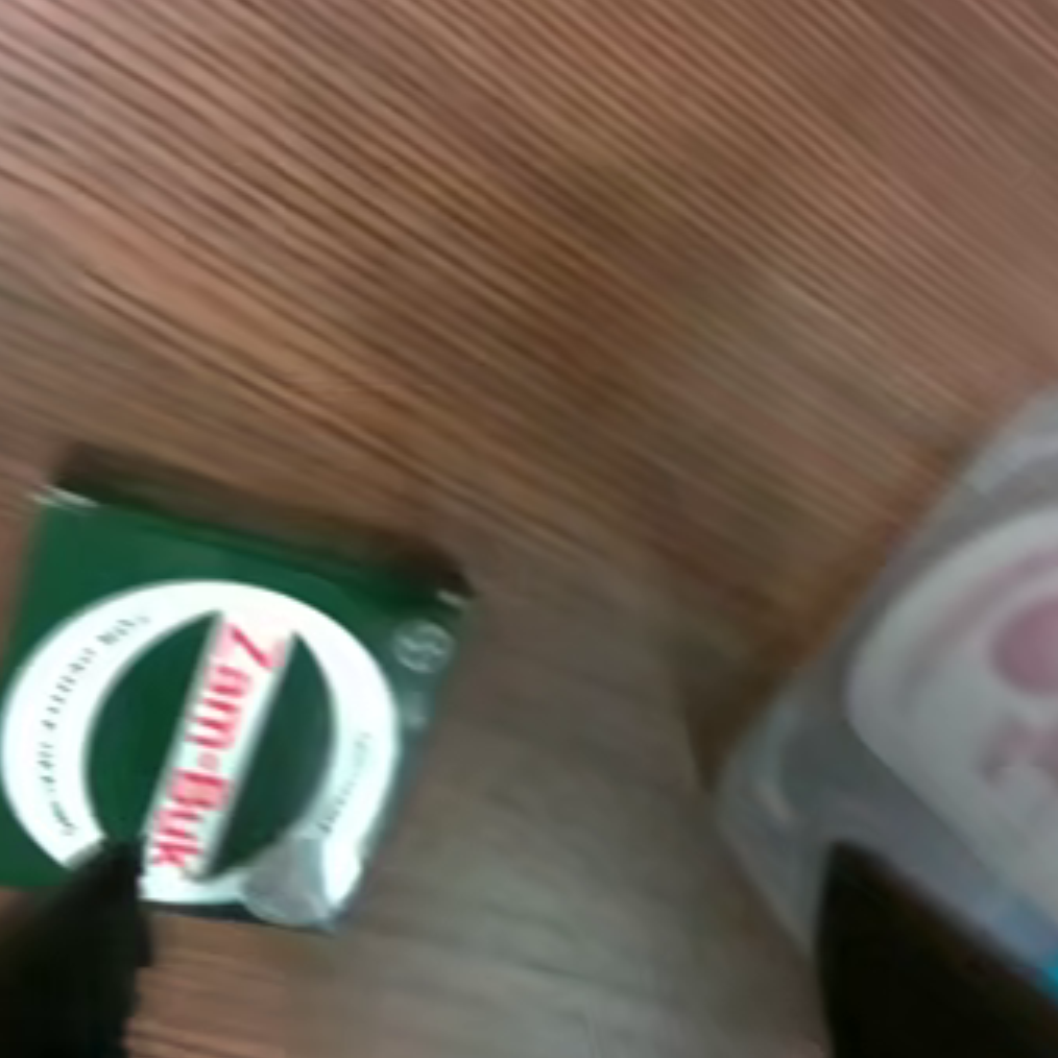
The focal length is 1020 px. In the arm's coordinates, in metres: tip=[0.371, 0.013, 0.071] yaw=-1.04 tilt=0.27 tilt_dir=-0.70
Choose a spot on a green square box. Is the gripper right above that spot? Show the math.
Green square box: at (230, 643)
Spot straight below the gripper: (379, 624)
Offset right in the image ≈ -0.021 m
Offset up in the image ≈ 0.000 m
Image right, in the arm's axes = (cos(yaw), sin(yaw)) = (cos(-1.04), sin(-1.04)) = (0.506, -0.862)
Image up, in the arm's axes = (-sin(yaw), cos(yaw)) = (0.862, 0.506)
Move = offset right * image right + offset up * image up = -0.021 * (0.506, -0.862) + 0.000 * (0.862, 0.506) = (-0.011, 0.018) m
New position = tip + move = (0.371, 0.013) + (-0.011, 0.018) = (0.360, 0.031) m
Distance to move = sqrt((-0.011)^2 + 0.018^2) = 0.021 m
Lined up (within 0.02 m)? 0.021 >= 0.02, so no
